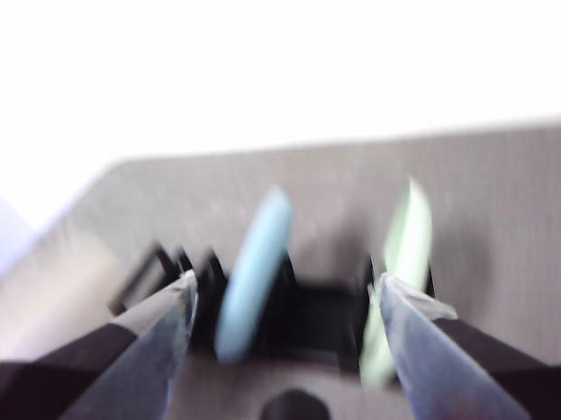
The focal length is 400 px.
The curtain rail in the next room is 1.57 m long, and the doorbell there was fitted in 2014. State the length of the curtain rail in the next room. The curtain rail in the next room is 1.57 m long.
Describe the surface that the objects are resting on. A plain greyish-brown surface
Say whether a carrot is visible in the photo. No, there isn't one.
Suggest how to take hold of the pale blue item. Pinch its thin edge and lift straight up
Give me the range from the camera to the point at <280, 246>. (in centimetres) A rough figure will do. 43 cm.
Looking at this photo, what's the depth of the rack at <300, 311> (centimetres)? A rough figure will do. 54 cm.
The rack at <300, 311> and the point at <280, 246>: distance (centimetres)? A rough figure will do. 15 cm.
